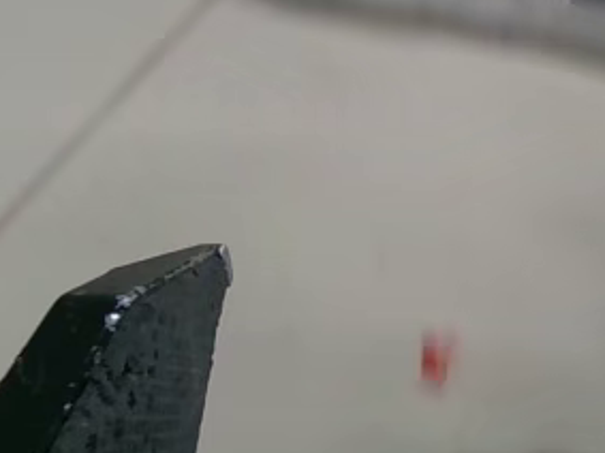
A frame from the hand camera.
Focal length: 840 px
1. Ranking the spot at pixel (251, 60) and the spot at pixel (191, 353) by distance from the camera, which comes out farther? Tell me briefly.
Looks like the spot at pixel (251, 60).
2. How far away does the spot at pixel (140, 383) sit from the point where this was shot, in inches? Answer in a sentence.
It's about 3.1 in away.
3. What's the distance between the spot at pixel (274, 22) and the spot at pixel (140, 383), in inches? Tell me briefly.
Somewhere around 11.1 in.
4. Is the spot at pixel (460, 20) nearer to the camera than the spot at pixel (95, 364), or the other way round? Answer in a sentence.
I'd say the spot at pixel (95, 364).
5. Check whether the distance from the camera to the spot at pixel (274, 22) exceeds 30 in.
no
6. I need the actual distance from the spot at pixel (95, 364) to the spot at pixel (460, 20), not the on-screen one. (in inches) Tell me briefly.
roughly 10.9 in
7. Need depth of the spot at pixel (526, 88) from the camera. (in inches) Tell me briefly.
Estimated at 12.0 in.
8. What's the straight distance from the spot at pixel (191, 353) over to the spot at pixel (526, 88), in inches? Tell me briefly.
Roughly 9.5 in in a straight line.
